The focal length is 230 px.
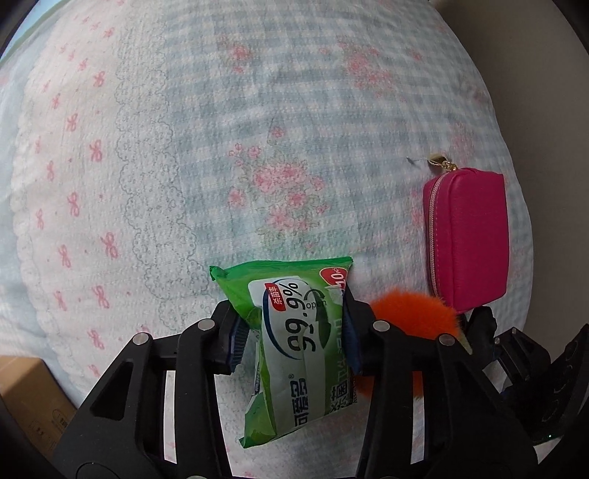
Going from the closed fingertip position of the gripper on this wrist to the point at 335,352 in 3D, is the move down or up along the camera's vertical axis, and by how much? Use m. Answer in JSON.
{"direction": "down", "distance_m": 0.019}

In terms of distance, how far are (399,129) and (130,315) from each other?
8.61 inches

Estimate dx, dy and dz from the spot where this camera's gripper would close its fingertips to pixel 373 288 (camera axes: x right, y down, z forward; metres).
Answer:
(0.050, 0.006, 0.004)

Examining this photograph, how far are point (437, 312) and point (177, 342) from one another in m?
0.124

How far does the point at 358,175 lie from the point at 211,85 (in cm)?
10.7

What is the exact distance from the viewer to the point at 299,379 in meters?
0.076

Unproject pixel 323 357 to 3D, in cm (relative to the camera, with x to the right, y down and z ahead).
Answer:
(1.2, 5.5, 8.2)

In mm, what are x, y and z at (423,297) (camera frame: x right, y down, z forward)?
(70, 39, 105)

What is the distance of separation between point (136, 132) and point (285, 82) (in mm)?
98

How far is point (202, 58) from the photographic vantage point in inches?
4.33

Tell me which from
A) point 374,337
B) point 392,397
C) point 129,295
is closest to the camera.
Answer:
point 392,397

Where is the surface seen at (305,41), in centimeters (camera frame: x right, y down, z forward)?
(0.8, -13.4, 12.5)

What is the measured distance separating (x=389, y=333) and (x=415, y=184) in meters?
0.111

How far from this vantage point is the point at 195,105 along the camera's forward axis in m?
0.111

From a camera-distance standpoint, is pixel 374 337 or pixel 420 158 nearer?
pixel 374 337

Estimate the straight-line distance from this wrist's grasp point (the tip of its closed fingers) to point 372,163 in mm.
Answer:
89

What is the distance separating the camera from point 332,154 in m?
0.129

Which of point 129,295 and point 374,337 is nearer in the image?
point 374,337

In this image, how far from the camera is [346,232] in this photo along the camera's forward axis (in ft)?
0.428

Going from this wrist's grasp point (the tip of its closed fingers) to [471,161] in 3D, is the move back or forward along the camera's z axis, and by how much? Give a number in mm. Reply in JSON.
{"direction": "forward", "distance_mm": 28}

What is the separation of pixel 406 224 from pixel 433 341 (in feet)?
0.288

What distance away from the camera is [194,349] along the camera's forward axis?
0.064 metres

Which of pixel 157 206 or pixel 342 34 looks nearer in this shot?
pixel 157 206

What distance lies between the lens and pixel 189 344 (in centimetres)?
6.6

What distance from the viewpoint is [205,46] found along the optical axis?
0.110 metres

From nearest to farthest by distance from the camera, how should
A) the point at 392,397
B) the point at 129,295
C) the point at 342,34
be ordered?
the point at 392,397
the point at 129,295
the point at 342,34

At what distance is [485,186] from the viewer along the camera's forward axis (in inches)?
4.26
